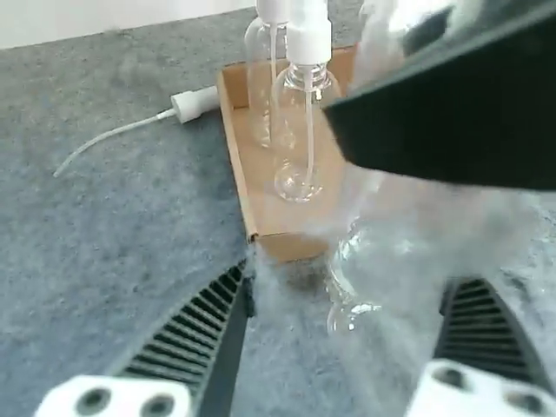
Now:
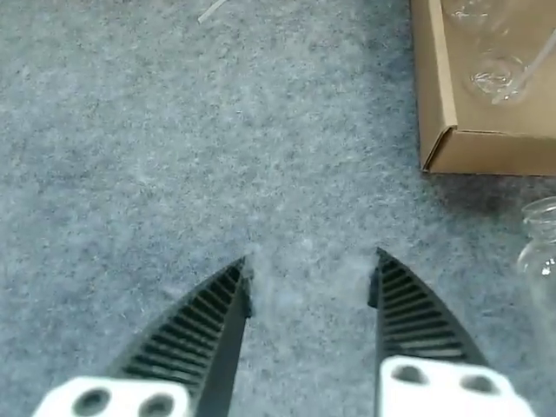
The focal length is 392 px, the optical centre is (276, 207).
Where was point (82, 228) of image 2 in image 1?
out of view
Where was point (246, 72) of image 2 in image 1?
[100, 212]
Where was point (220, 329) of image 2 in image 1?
on the gripper
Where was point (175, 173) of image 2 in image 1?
[42, 316]
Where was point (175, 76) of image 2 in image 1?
[35, 227]
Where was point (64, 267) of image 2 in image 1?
out of view
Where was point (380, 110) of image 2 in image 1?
[216, 224]
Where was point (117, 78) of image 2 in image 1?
out of view
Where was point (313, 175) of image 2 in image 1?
[168, 290]
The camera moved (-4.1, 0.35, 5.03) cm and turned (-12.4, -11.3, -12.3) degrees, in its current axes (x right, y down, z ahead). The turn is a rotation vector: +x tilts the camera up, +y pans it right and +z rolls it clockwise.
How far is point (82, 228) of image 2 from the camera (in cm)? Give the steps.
Same point in image 1: out of view, so can't triangulate
Depth by eye ≈ 21.1 cm
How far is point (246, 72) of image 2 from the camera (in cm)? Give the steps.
Same point in image 1: (100, 212)
Lens distortion: small
With the camera's turn undone = (100, 212) rotated by (12.4, 11.3, 12.3) degrees = (194, 100)
Shift in x = 194 - 246 = -52 px
Pixels from centre = 194 - 276 = -82 px
Depth = (focal length * move right - pixels from centre * move ahead) / shift = (392 * (-4.1) - (-82) * 5.03) / (-52) = (-1607.2 - (-412.46)) / (-52) = -1194.74 / (-52) = 23.0 cm
